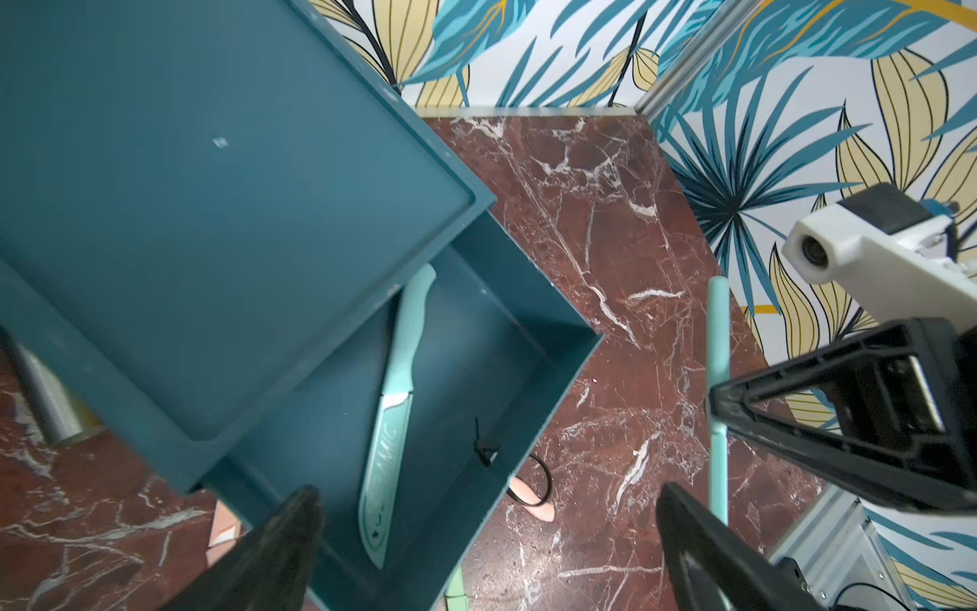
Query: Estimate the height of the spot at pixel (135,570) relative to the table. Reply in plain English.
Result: It's 0.0 centimetres up.
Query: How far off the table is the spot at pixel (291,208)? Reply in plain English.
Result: It's 22.5 centimetres up.
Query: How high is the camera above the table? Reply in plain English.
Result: The camera is at 38.2 centimetres.
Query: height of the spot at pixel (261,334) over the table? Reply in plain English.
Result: Its height is 22.4 centimetres.
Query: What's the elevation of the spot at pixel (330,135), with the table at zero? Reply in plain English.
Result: Its height is 22.5 centimetres.
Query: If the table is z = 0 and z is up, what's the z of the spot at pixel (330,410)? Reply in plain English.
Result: Its height is 15.9 centimetres.
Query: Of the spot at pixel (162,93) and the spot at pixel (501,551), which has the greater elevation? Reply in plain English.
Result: It's the spot at pixel (162,93).
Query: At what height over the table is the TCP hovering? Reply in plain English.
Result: The drop is 28.3 centimetres.
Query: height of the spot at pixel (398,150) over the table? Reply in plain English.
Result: Its height is 22.5 centimetres.
